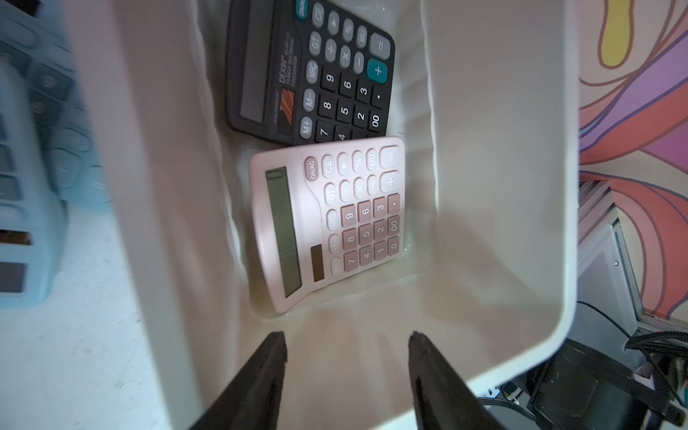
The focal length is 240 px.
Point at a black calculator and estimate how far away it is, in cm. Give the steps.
Pixel: (311, 58)
Edges: (226, 72), (392, 72)
Size in pixels = 392 − 226 = 166 px
Actual size ≈ 14.6 cm
Distance from the camera = focal length × actual size / size in pixels = 240 × 14.6 / 166 = 21.1 cm
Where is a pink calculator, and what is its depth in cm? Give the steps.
Pixel: (328, 193)
Edges: (324, 143), (339, 279)
Size in pixels = √((339 − 324)² + (279 − 143)²) = 137 px
Actual size ≈ 11.4 cm
Distance from the camera = focal length × actual size / size in pixels = 240 × 11.4 / 137 = 20.0 cm
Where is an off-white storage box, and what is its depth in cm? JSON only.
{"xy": [474, 105], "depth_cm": 19.7}
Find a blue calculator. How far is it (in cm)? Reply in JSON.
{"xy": [61, 109], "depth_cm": 15.5}
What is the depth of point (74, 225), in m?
0.179
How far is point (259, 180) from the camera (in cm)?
16.8
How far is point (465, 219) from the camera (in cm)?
21.9
